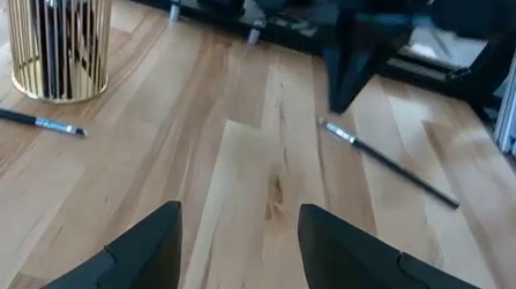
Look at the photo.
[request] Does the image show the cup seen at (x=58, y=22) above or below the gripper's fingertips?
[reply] Above.
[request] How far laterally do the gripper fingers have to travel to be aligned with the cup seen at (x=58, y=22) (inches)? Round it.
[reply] 5 in left.
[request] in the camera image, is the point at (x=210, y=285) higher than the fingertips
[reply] No.
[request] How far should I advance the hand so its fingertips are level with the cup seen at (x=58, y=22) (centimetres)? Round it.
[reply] About 20 cm.
